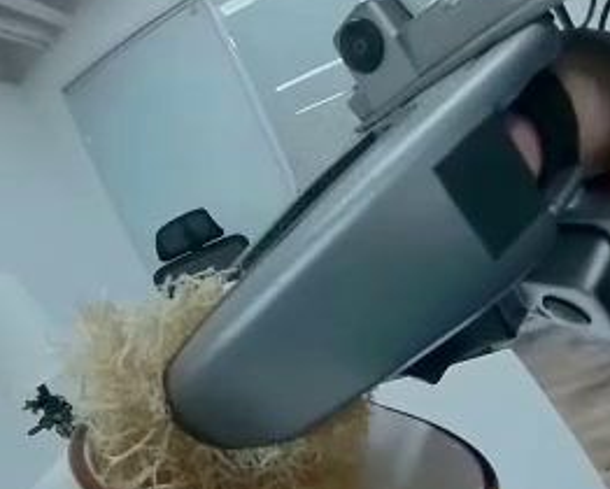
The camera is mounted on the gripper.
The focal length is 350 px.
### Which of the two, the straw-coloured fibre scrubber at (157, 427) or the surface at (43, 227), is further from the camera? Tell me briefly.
The surface at (43, 227) is the more distant one.

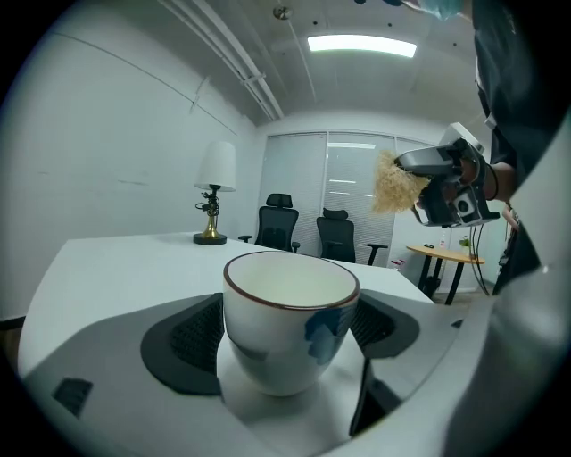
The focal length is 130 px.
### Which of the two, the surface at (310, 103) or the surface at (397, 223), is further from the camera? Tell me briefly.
The surface at (310, 103) is the more distant one.

